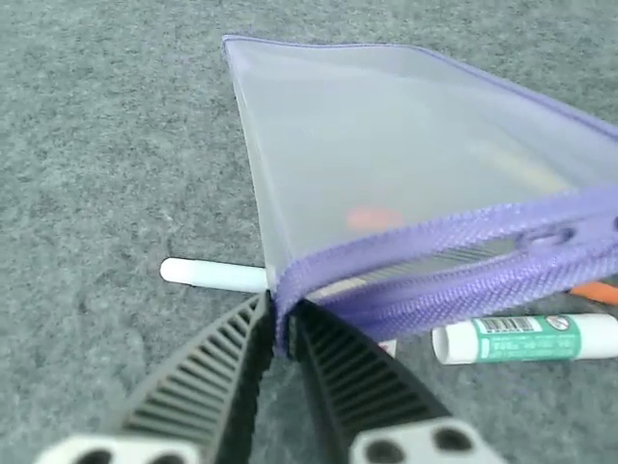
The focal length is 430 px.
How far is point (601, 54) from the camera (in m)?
0.324
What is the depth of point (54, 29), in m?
0.289
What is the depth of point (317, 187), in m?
0.208
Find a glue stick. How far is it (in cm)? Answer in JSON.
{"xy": [574, 335], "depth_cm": 19.3}
